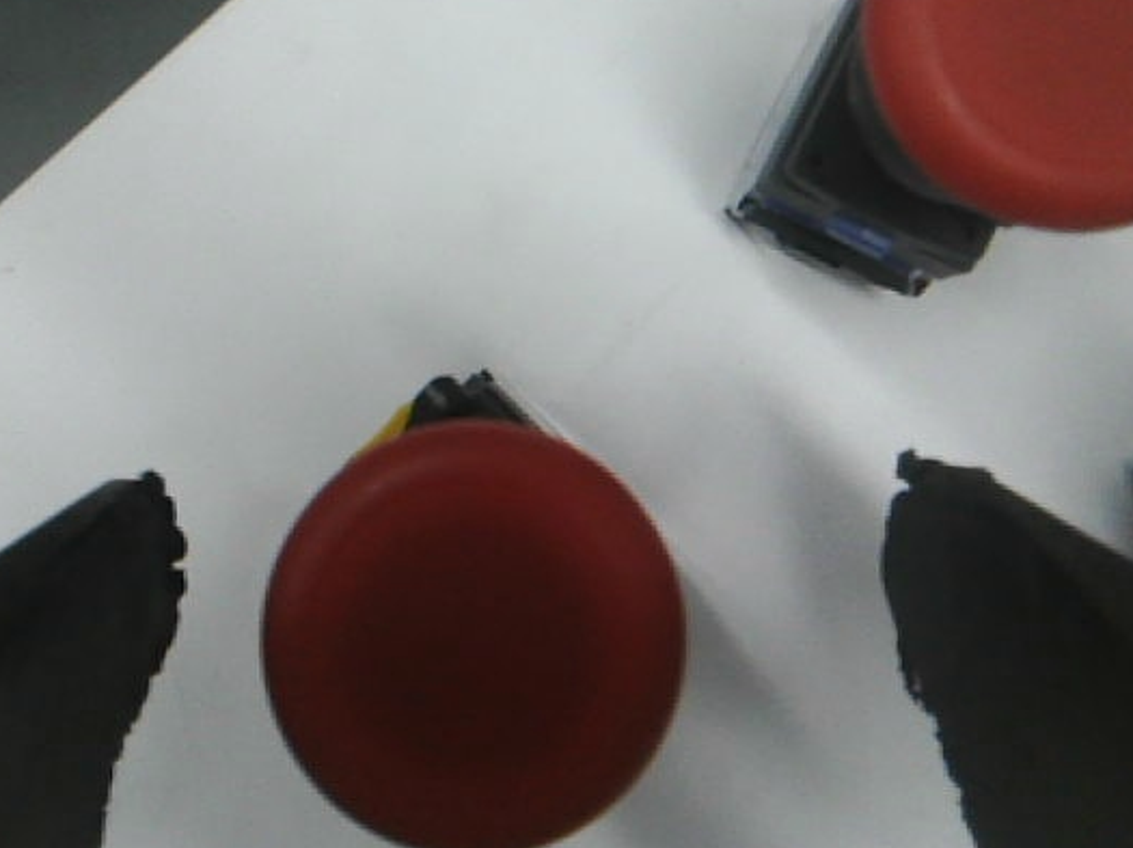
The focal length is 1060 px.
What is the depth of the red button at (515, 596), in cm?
9.2
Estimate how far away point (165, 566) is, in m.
0.106
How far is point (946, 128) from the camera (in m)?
0.096
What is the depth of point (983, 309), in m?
0.170
